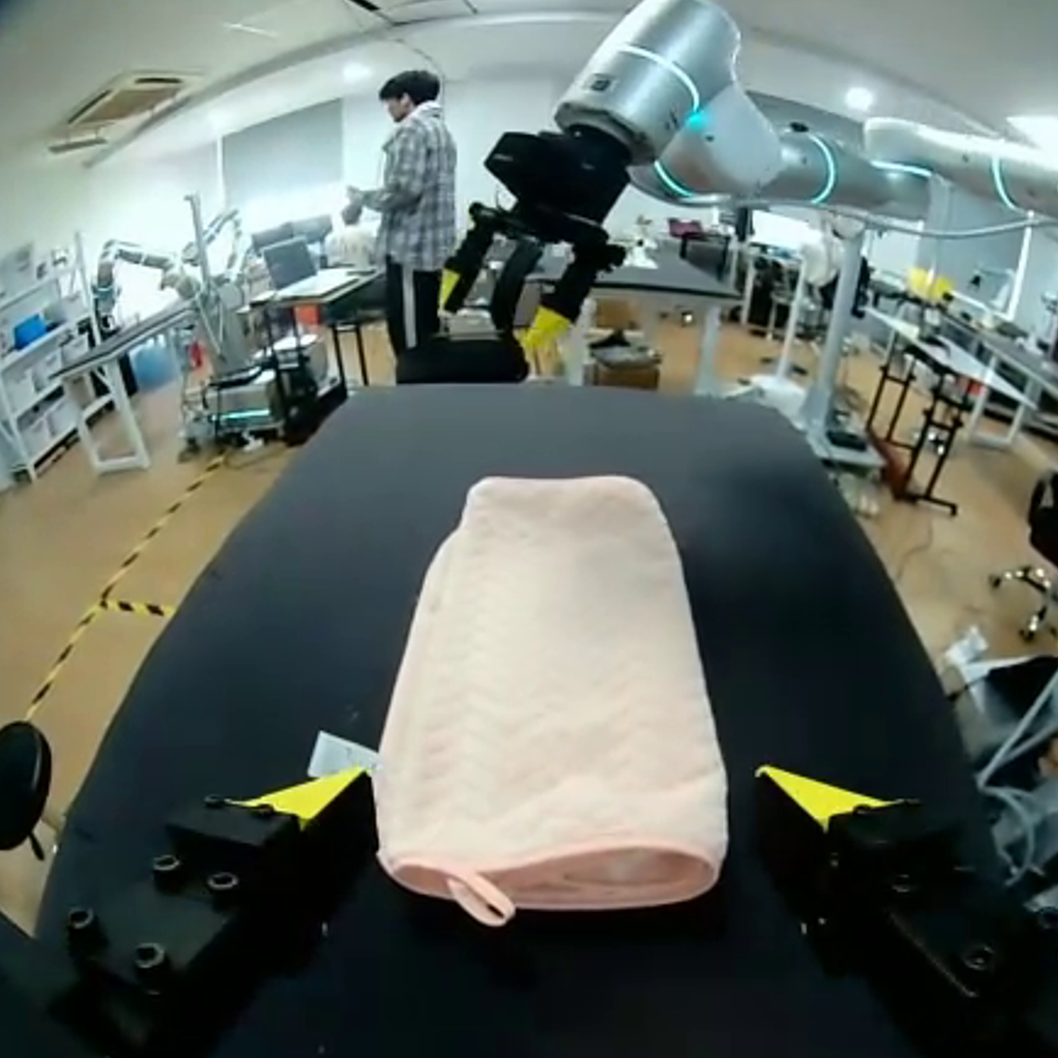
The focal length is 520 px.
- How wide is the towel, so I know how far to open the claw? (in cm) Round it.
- About 20 centimeters, judging by the image.
